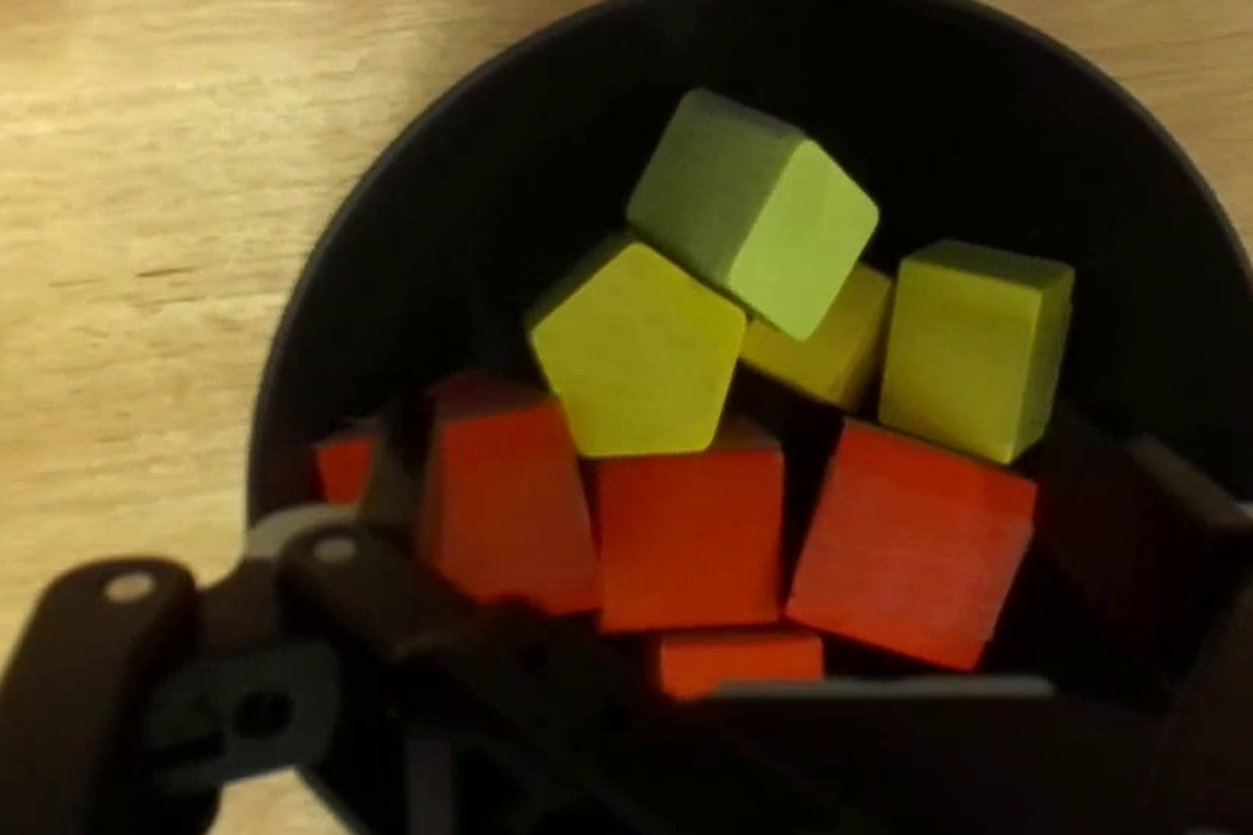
Lengthwise, the green block located at (748, 206) comes in at around four centimetres.
distance from the five-sided yellow block located at (632, 332) to the red block located at (923, 518) is roughly seven centimetres
The width across the green block located at (748, 206) works out to three centimetres.
To fit around the red block located at (923, 518), the fingers should spread four centimetres.
